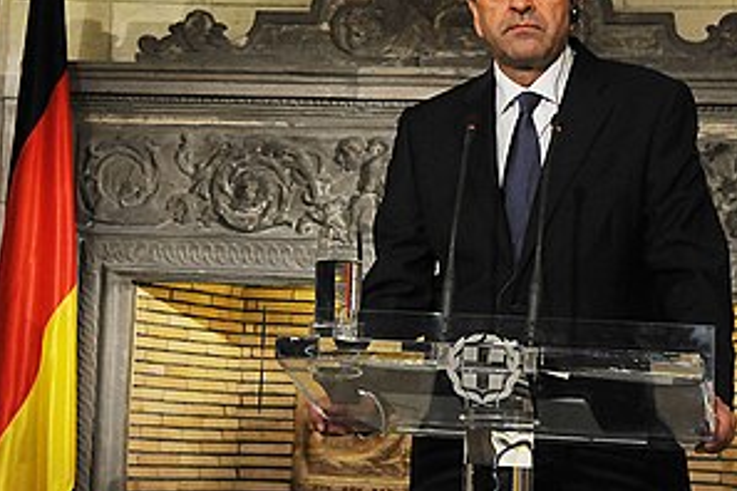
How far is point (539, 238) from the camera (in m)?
2.947
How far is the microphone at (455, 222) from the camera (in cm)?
291.6
